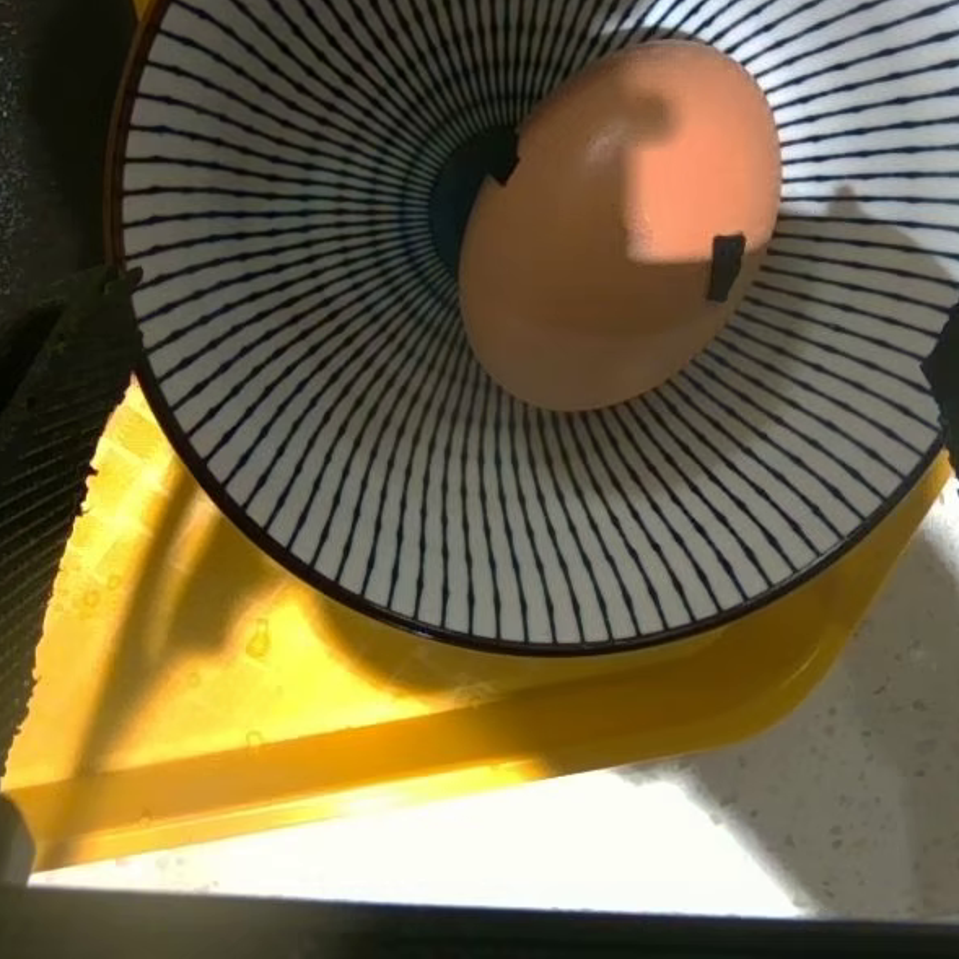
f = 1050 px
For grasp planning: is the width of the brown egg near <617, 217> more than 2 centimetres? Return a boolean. true
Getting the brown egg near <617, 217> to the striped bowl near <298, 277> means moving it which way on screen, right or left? left
